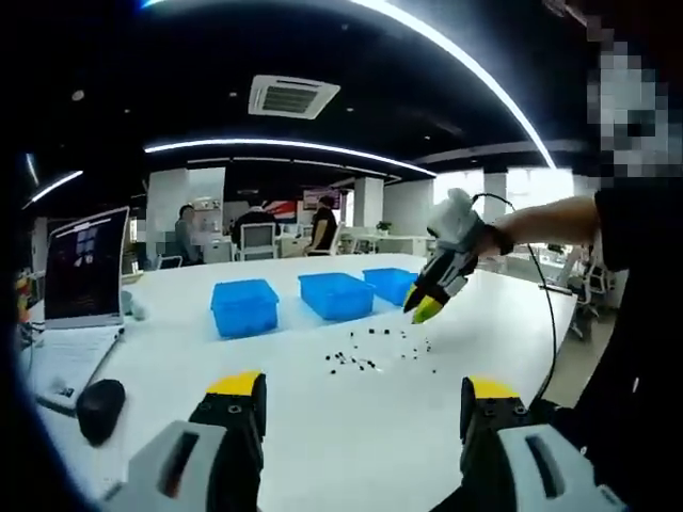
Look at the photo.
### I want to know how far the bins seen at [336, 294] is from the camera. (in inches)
16.2

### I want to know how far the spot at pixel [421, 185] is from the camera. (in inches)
194.0

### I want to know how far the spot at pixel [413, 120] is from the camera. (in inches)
104.1

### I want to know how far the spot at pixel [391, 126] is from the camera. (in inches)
115.1

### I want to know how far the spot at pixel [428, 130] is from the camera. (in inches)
116.4

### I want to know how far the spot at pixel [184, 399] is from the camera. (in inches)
6.4

